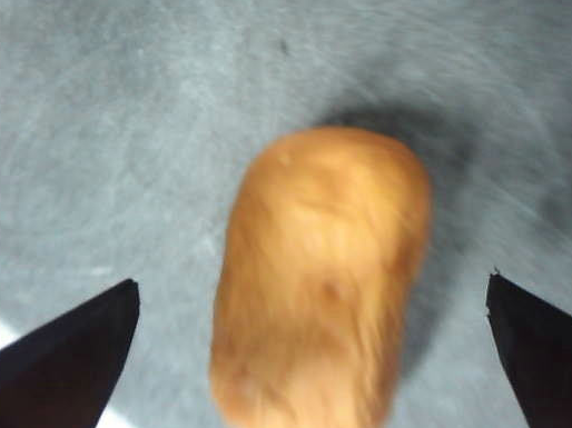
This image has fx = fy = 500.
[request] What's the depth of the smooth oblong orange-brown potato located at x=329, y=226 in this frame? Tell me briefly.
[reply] Roughly 10.6 cm.
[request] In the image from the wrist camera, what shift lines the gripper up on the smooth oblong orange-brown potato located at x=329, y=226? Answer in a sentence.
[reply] It needs 0.3 cm to the right and 2.4 cm up.
